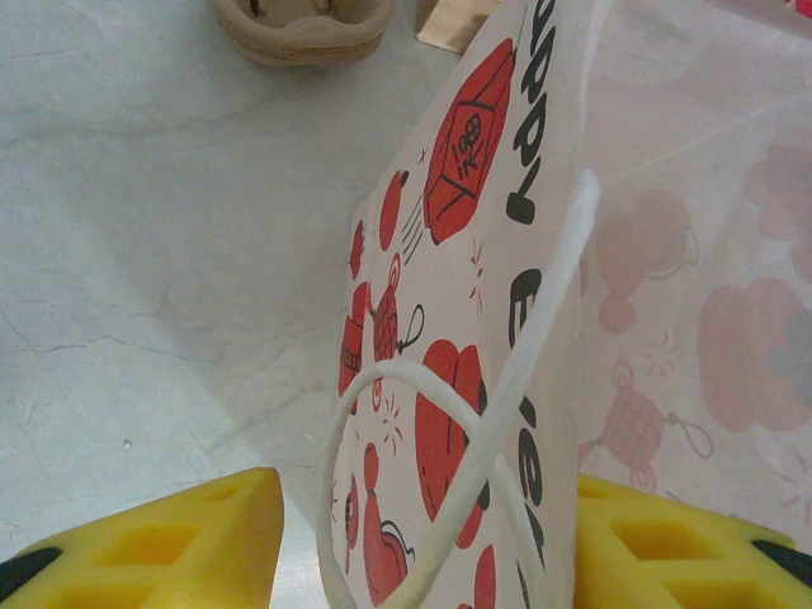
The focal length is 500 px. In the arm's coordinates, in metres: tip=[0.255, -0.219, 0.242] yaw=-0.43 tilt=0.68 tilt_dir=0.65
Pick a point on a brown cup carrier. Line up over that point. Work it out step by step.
Brown cup carrier: pixel (277, 32)
Where the gripper would land: (403, 494)
Error right in the image ≈ -0.009 m
Error up in the image ≈ 0.202 m
Image right, in the arm's axes = (cos(yaw), sin(yaw)) = (cos(-0.43), sin(-0.43)) = (0.909, -0.417)
Image up, in the arm's axes = (-sin(yaw), cos(yaw)) = (0.417, 0.909)
Move = error right × image right + error up × image up = -0.009 × (0.909, -0.417) + 0.202 × (0.417, 0.909) = (0.076, 0.187) m
Goal = tip + move = (0.255, -0.219) + (0.076, 0.187) = (0.331, -0.032) m
Length of the move = √(0.076² + 0.187²) = 0.202 m
Lined up to begin with (within 0.02 m)? 0.202 ≥ 0.02, so no
